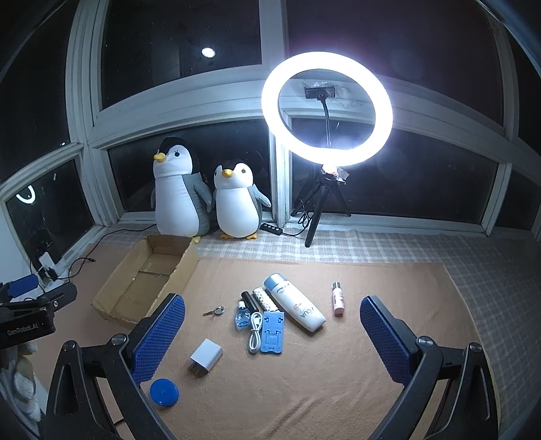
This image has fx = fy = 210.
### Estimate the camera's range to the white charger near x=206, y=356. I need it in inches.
11.2 in.

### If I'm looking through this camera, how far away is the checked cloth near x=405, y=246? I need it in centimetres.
52.8 cm.

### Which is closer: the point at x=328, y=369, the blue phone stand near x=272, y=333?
The point at x=328, y=369.

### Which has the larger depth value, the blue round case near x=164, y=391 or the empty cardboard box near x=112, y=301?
The empty cardboard box.

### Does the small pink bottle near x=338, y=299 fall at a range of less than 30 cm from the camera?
No.

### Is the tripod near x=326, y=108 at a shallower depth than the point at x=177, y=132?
Yes.

